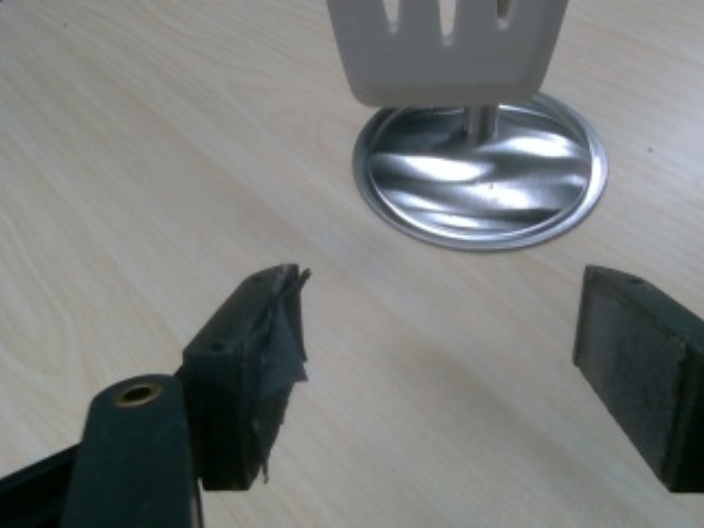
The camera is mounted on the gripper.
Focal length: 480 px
Measured from the camera, point (416, 498) is 18.0 centimetres away.
Measured from the camera, the blade seen at (447, 49) is 14.5 centimetres away.
Measured from the camera, point (7, 78) is 39.5 centimetres away.
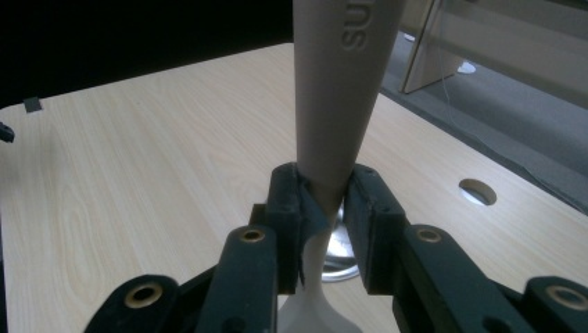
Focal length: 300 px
Measured from the camera, the beige handle seen at (340, 83) is 6.7 centimetres away.
Measured from the camera, point (149, 33) is 91.7 centimetres away.
Measured from the camera, point (232, 176) is 40.8 centimetres away.
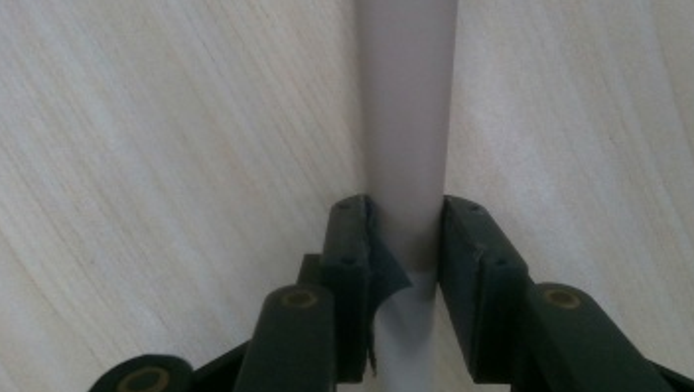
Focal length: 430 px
Measured from the camera, point (403, 73) is 8.2 centimetres away.
Measured from the camera, the pale utensil handle seen at (405, 91) is 8.2 centimetres away.
Measured from the camera, point (158, 24) is 10.9 centimetres away.
